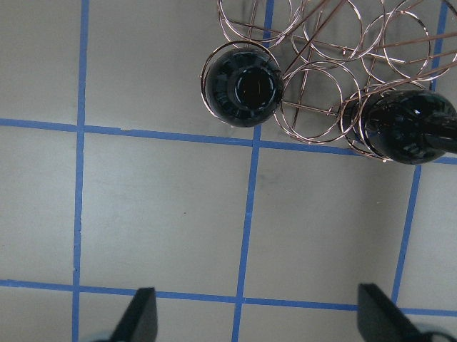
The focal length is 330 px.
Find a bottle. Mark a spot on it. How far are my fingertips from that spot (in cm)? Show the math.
Where the fingertips would meet: at (255, 292), depth ≈ 16.0 cm
Bottle: at (243, 89), depth ≈ 20.0 cm
Forward = object depth - fingertip depth = 20.0 - 16.0 = 4.0 cm
Right of the fingertips ≈ -0.4 cm
Down from the fingertips ≈ -10.8 cm
Total distance = √(forward² + right² + down²) = √(4.0² + (-0.4)² + (-10.8)²) = 11.5 cm
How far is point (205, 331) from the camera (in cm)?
50.3
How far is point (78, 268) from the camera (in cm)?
48.4
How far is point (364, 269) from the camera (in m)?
0.493
